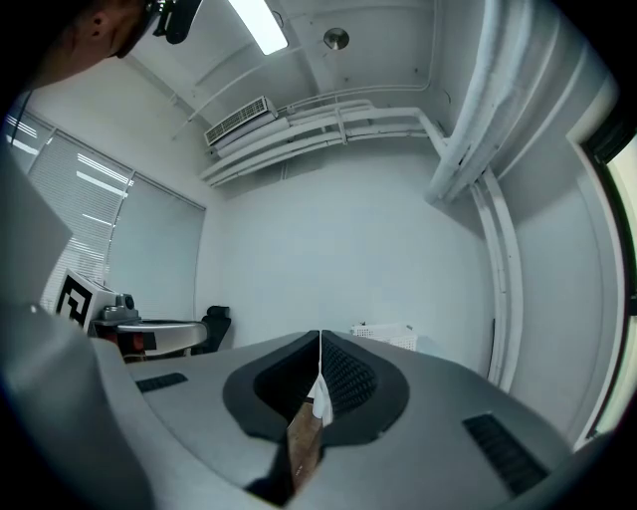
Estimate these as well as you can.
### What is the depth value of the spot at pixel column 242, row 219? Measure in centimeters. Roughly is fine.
Approximately 191 centimeters

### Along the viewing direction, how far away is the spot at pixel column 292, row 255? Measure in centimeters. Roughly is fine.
Approximately 156 centimeters

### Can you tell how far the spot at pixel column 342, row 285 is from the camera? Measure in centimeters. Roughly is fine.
Approximately 135 centimeters

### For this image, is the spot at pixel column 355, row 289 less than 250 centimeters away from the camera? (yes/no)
Yes

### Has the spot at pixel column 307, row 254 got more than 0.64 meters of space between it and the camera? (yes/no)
Yes

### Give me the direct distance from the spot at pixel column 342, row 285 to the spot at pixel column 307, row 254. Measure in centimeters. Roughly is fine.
Approximately 47 centimeters

